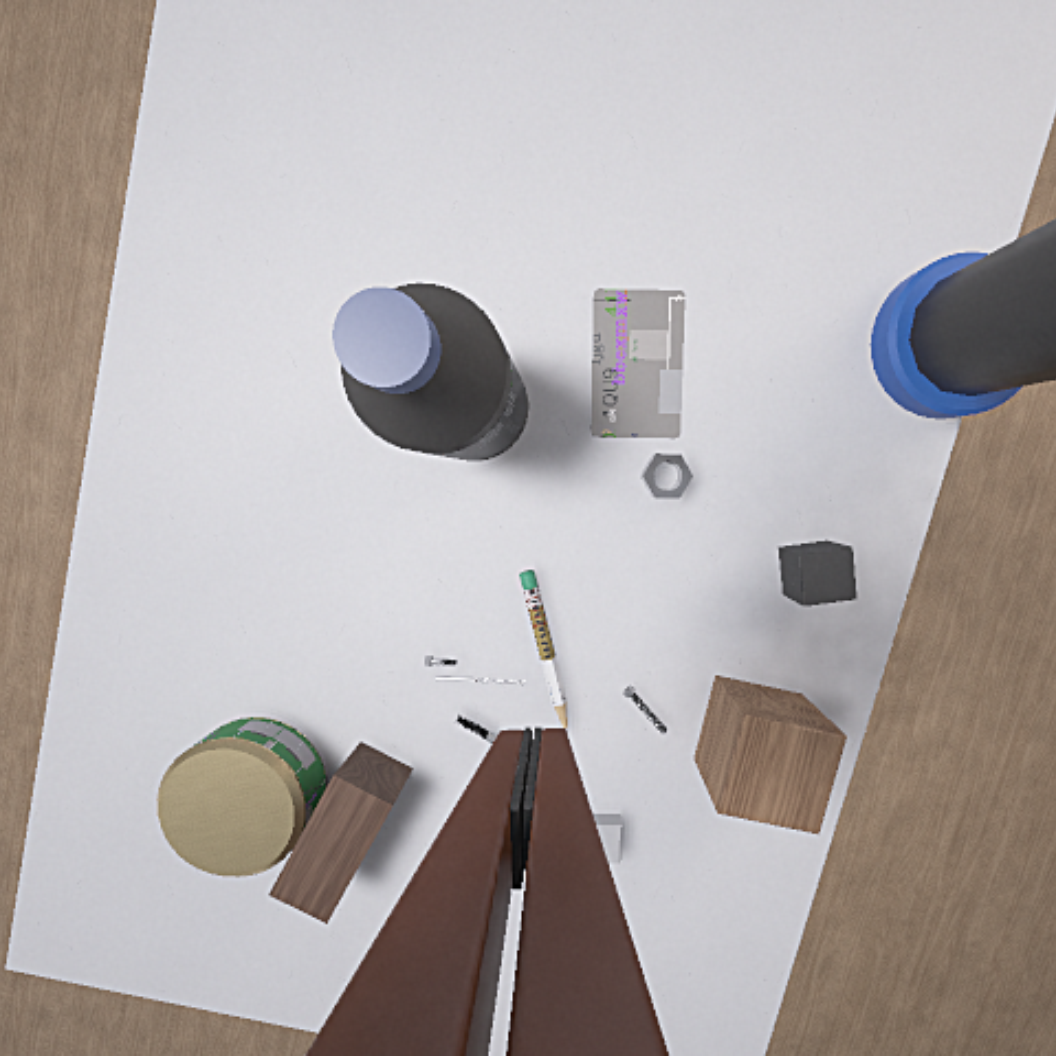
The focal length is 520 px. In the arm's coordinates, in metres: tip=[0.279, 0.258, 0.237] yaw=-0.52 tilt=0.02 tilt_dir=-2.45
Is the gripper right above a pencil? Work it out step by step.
Pencil: at (544, 643)
Where the gripper would land: (557, 586)
Gap right in the image: about -0.008 m
Gap up in the image: about -0.033 m
Image right, in the arm's axes = (cos(yaw), sin(yaw)) = (cos(-0.52), sin(-0.52)) = (0.868, -0.497)
Image up, in the arm's axes = (-sin(yaw), cos(yaw)) = (0.497, 0.868)
Move = gap right * image right + gap up * image up = -0.008 * (0.868, -0.497) + (-0.033) * (0.497, 0.868) = (-0.023, -0.025) m
New position = tip + move = (0.279, 0.258) + (-0.023, -0.025) = (0.256, 0.233) m
Distance to move = sqrt((-0.023)^2 + (-0.025)^2) = 0.034 m
Lined up (within 0.02 m)? 0.034 >= 0.02, so no
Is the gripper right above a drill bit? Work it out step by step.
Drill bit: at (496, 680)
Where the gripper would land: (557, 586)
Gap right in the image: about -0.039 m
Gap up in the image: about -0.058 m
Image right, in the arm's axes = (cos(yaw), sin(yaw)) = (cos(-0.52), sin(-0.52)) = (0.868, -0.497)
Image up, in the arm's axes = (-sin(yaw), cos(yaw)) = (0.497, 0.868)
Move = gap right * image right + gap up * image up = -0.039 * (0.868, -0.497) + (-0.058) * (0.497, 0.868) = (-0.063, -0.031) m
New position = tip + move = (0.279, 0.258) + (-0.063, -0.031) = (0.216, 0.227) m
Distance to move = sqrt((-0.063)^2 + (-0.031)^2) = 0.070 m
Lined up (within 0.02 m)? 0.070 >= 0.02, so no
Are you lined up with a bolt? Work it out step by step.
Bolt: at (645, 709)
Where the gripper would land: (557, 586)
Gap right in the image: about 0.054 m
Gap up in the image: about -0.078 m
Image right, in the arm's axes = (cos(yaw), sin(yaw)) = (cos(-0.52), sin(-0.52)) = (0.868, -0.497)
Image up, in the arm's axes = (-sin(yaw), cos(yaw)) = (0.497, 0.868)
Move = gap right * image right + gap up * image up = 0.054 * (0.868, -0.497) + (-0.078) * (0.497, 0.868) = (0.008, -0.095) m
New position = tip + move = (0.279, 0.258) + (0.008, -0.095) = (0.287, 0.163) m
Distance to move = sqrt(0.008^2 + (-0.095)^2) = 0.095 m
Lined up (within 0.02 m)? 0.095 >= 0.02, so no
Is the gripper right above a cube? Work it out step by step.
Cube: at (817, 573)
Where the gripper would land: (557, 586)
Gap right in the image: about 0.149 m
Gap up in the image: about 0.010 m
Image right, in the arm's axes = (cos(yaw), sin(yaw)) = (cos(-0.52), sin(-0.52)) = (0.868, -0.497)
Image up, in the arm's axes = (-sin(yaw), cos(yaw)) = (0.497, 0.868)
Move = gap right * image right + gap up * image up = 0.149 * (0.868, -0.497) + 0.010 * (0.497, 0.868) = (0.134, -0.065) m
New position = tip + move = (0.279, 0.258) + (0.134, -0.065) = (0.413, 0.193) m
Distance to move = sqrt(0.134^2 + (-0.065)^2) = 0.149 m
Lined up (within 0.02 m)? 0.149 >= 0.02, so no
